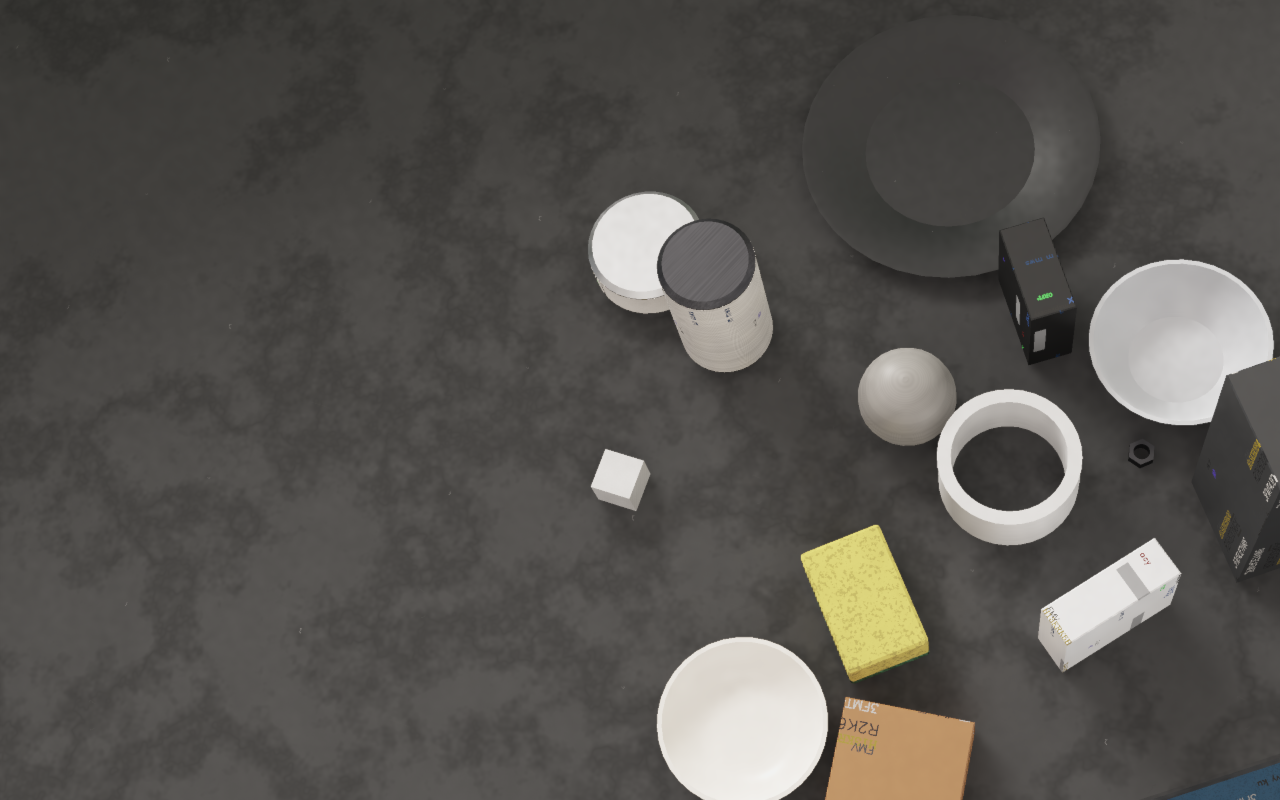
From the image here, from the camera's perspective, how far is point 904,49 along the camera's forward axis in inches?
55.76

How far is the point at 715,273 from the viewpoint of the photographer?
1.257 m

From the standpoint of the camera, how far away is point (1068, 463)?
1.249 m

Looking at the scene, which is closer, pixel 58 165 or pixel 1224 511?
pixel 1224 511

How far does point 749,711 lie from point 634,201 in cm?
37.6

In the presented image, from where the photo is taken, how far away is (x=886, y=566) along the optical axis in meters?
1.257

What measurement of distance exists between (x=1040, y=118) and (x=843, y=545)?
357mm

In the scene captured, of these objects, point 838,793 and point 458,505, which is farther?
point 458,505

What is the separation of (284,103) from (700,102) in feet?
1.086

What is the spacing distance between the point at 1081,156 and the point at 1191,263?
0.394 ft

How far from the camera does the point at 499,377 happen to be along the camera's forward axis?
139.1cm

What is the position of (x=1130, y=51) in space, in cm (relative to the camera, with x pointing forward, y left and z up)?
(139.9, -35.9, 25.5)

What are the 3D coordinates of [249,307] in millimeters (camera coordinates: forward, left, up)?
(1446, 295, 70)

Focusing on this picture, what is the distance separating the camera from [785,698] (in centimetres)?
126.9

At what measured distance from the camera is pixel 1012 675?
4.117ft

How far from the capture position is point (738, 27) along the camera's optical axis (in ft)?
4.792

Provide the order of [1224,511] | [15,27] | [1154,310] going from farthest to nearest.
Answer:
[15,27] → [1154,310] → [1224,511]
